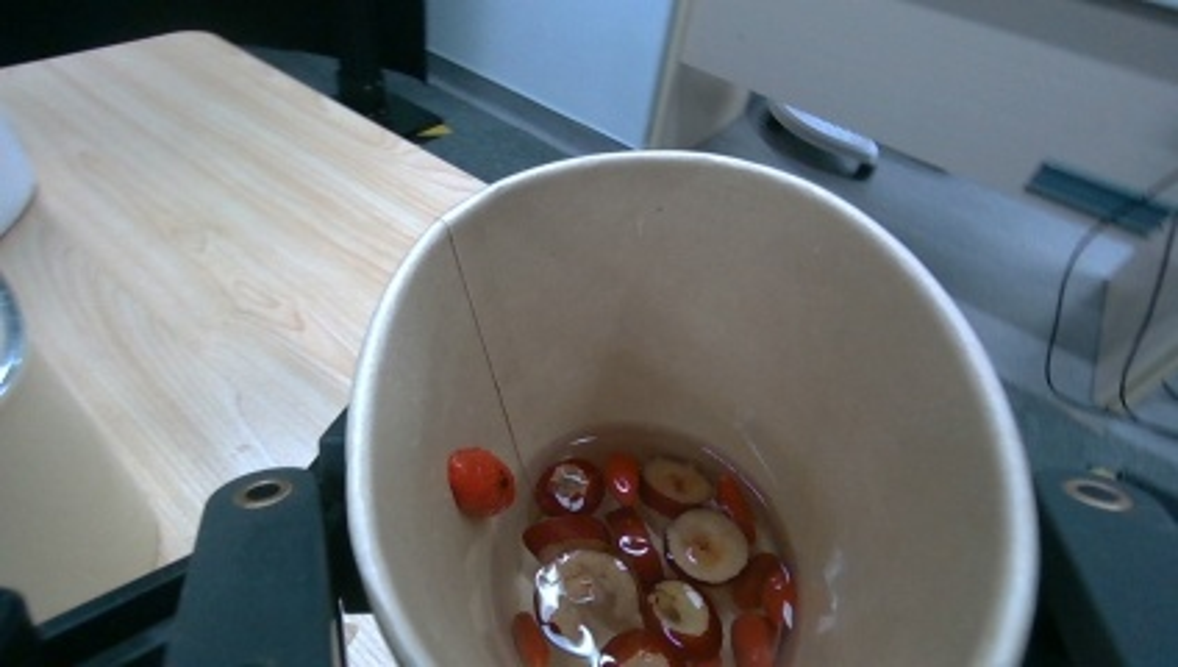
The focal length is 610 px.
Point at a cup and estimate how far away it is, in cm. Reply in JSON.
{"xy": [695, 418], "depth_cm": 14.1}
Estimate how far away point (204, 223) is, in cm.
39.6
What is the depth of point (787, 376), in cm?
11.0
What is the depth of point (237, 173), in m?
0.437
